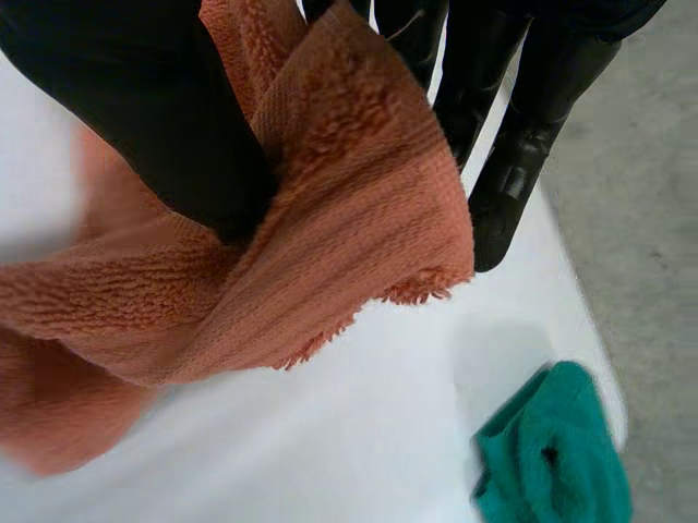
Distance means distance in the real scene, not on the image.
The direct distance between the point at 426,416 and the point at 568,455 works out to 101 mm.
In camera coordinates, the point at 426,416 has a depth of 333 mm.
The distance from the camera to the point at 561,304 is 581 mm.
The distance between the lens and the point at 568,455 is 302 mm.
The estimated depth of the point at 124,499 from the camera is 190 mm.
